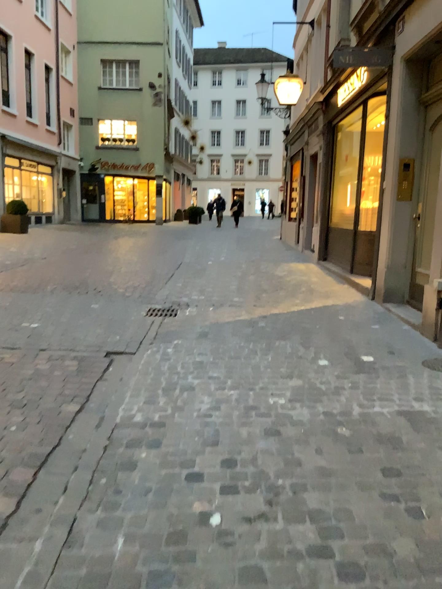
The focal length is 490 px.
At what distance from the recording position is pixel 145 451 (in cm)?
243

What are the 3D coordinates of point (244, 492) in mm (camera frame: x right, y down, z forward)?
(103, 877, 2107)

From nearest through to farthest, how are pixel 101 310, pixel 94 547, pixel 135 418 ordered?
pixel 94 547 → pixel 135 418 → pixel 101 310

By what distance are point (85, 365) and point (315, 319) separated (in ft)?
7.47

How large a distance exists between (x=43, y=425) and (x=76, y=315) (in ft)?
6.68

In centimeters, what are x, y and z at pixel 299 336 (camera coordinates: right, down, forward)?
(71, 43, 438)

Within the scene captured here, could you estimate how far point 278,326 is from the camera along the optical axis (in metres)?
4.59

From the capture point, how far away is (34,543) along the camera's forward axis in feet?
5.85

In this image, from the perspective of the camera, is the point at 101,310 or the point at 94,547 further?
the point at 101,310

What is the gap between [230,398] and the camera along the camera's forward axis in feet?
10.1

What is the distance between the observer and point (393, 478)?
2.21 m

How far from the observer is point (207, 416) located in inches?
111

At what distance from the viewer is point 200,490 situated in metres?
2.12

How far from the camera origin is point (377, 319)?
189 inches

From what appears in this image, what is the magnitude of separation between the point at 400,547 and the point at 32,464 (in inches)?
63.5

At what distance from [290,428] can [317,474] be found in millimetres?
461

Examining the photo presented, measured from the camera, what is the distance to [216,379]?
11.1 ft

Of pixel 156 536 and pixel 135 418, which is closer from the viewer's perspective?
pixel 156 536

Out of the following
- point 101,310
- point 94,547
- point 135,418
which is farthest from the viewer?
point 101,310

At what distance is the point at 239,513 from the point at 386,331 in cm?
294

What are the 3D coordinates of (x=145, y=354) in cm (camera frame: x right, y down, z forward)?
(-59, 52, 386)

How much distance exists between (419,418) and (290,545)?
1357 mm
